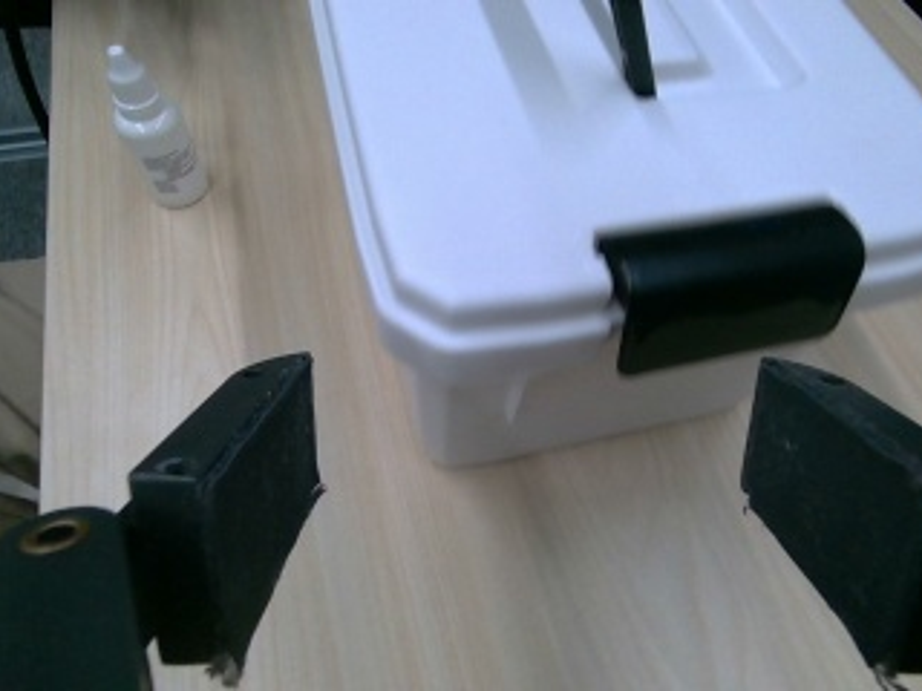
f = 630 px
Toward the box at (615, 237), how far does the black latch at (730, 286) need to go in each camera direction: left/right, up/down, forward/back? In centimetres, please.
Left by 2.9 cm / up by 1.2 cm / back by 0.0 cm.
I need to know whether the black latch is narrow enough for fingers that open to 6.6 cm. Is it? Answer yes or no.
Yes.
